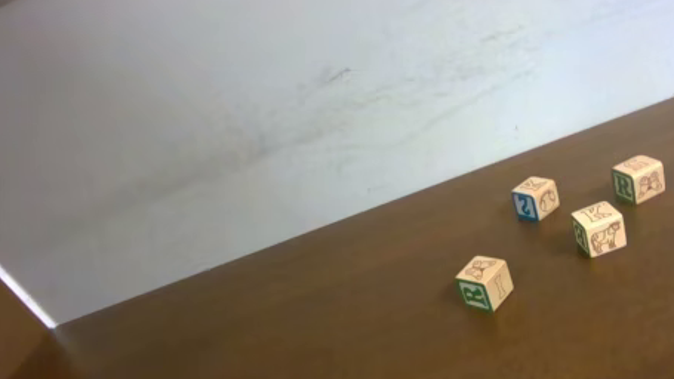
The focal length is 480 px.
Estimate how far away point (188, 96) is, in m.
0.545
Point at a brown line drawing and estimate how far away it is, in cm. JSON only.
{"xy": [605, 237], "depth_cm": 38.1}
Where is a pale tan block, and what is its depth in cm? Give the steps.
Location: (483, 280)
Endpoints: (466, 303), (504, 261)
Size in the image = sqrt((504 - 466)^2 + (303 - 261)^2) = 57 px
Physical size: about 4.6 cm
Depth = focal length * physical size / size in the image = 480 * 4.6 / 57 = 38.7 cm
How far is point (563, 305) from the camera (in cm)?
35.9
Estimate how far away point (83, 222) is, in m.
0.614
